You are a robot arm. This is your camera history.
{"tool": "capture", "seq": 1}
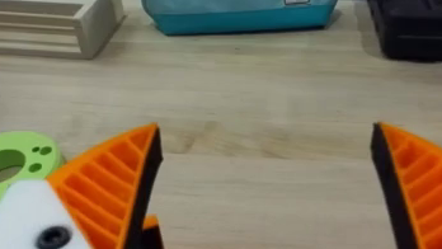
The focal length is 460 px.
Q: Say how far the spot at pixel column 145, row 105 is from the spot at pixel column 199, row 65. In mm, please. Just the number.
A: 85
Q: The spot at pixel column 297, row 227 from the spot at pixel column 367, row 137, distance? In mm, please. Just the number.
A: 121
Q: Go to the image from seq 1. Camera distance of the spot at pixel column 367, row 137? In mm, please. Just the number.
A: 413
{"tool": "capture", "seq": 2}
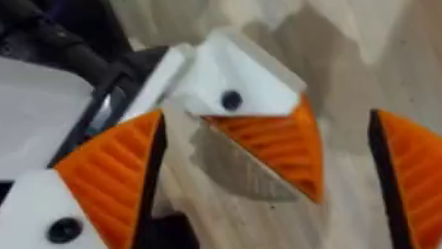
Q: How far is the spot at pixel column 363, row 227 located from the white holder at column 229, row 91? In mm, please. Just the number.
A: 246
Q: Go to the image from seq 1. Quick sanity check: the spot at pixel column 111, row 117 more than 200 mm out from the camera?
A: Yep
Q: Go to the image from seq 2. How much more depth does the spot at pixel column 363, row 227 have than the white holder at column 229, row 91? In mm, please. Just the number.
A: 185
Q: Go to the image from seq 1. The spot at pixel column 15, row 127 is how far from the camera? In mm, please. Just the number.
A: 451
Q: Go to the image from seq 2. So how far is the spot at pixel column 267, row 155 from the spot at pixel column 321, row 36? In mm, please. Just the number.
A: 165
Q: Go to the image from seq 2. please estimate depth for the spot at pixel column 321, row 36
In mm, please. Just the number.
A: 364
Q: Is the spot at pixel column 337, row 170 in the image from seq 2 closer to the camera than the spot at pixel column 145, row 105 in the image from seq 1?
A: Yep
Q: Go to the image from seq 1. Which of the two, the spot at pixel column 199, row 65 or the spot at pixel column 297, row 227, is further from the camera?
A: spot at pixel column 199, row 65
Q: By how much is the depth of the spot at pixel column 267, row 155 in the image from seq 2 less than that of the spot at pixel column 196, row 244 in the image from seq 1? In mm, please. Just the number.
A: 104
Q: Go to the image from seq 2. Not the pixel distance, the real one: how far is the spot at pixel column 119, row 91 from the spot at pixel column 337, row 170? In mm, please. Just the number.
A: 237
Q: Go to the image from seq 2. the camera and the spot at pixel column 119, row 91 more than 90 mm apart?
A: Yep
